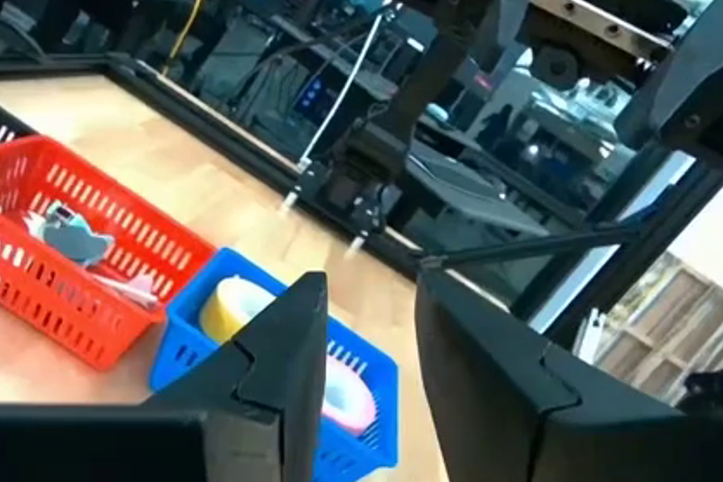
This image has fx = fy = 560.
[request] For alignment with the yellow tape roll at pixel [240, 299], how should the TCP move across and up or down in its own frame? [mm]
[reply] Left: 62 mm and down: 132 mm
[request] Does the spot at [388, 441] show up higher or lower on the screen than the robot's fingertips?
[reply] Lower
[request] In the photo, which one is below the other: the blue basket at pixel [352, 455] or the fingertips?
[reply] The blue basket at pixel [352, 455]
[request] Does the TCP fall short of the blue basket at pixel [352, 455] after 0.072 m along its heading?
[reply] Yes
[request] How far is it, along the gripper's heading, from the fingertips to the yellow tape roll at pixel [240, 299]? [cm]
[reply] Approximately 22.7 cm
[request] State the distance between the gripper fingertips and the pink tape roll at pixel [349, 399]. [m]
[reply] Approximately 0.258 m
